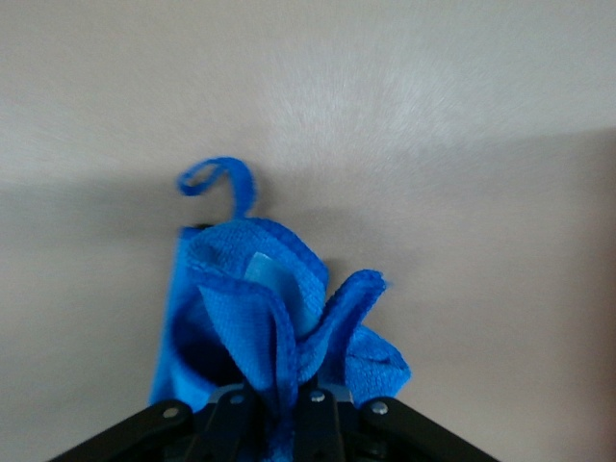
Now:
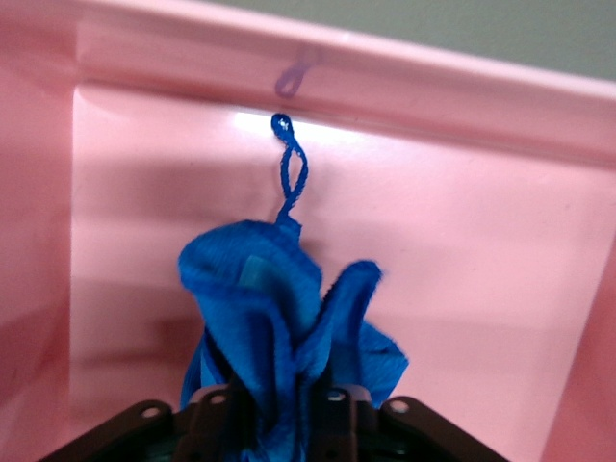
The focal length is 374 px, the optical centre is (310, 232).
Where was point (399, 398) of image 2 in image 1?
on the gripper
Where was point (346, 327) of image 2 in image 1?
moved
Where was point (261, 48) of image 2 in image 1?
out of view
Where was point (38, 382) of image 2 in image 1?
out of view
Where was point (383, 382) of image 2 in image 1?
moved
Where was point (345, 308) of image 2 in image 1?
moved
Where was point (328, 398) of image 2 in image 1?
on the gripper
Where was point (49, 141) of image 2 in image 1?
out of view
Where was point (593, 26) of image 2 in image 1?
out of view
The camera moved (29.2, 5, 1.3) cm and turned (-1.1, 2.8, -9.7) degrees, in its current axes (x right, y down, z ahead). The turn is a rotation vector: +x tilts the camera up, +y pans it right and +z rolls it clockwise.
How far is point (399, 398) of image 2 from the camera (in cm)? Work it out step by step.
Match in image 1: it moves with the camera, so can't triangulate
Depth by eye: about 11.2 cm
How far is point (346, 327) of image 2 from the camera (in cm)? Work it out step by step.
Match in image 1: it moved, so can't triangulate
Depth by eye: about 13.8 cm
